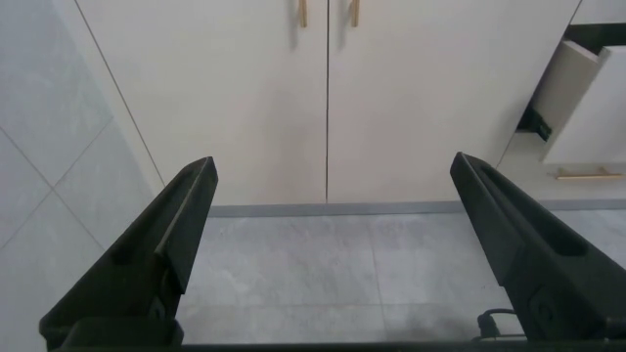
i need the depth for the cupboard doors at <328, 88>
[cm] A rough figure will do. Answer in a sentence.

In camera coordinates, the cupboard doors at <328, 88> have a depth of 62 cm.

Estimate the distance from the camera to the surface at <400, 112>. [cm] A rough figure will do. Answer in a sentence.

The z-distance from the camera to the surface at <400, 112> is 66 cm.

How far does the grey floor at <323, 274> lie from the point of view of this shot (cm)? A rough figure will do. Answer in a sentence.

In camera coordinates, the grey floor at <323, 274> has a depth of 84 cm.

What's the range from the camera to the surface at <117, 22> (cm)? A rough figure will do. Tell me briefly.

The depth of the surface at <117, 22> is 52 cm.

camera to the surface at <445, 204> distance pls
[cm] A rough figure will do. Answer in a sentence.

The camera sees the surface at <445, 204> at a depth of 94 cm.

Estimate the distance from the camera to the surface at <413, 149>. [cm] A rough figure will do. Tell me briefly.

The depth of the surface at <413, 149> is 73 cm.

How far away does the surface at <307, 175> sit from the point where this was shot (cm)? A rough figure will do. Answer in a sentence.

From the viewpoint of this photo, the surface at <307, 175> is 78 cm away.

